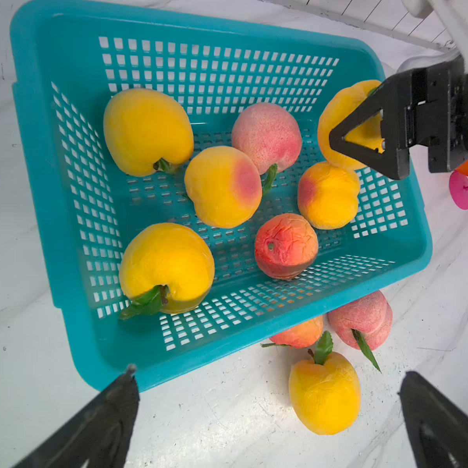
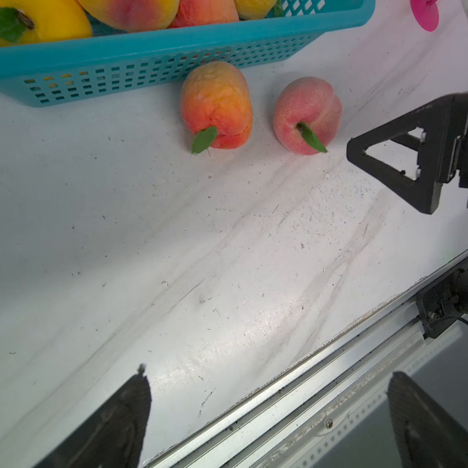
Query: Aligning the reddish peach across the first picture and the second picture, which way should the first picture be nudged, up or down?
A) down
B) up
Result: B) up
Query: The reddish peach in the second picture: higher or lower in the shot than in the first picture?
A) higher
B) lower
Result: A) higher
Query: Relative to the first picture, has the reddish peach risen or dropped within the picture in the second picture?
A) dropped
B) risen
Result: B) risen
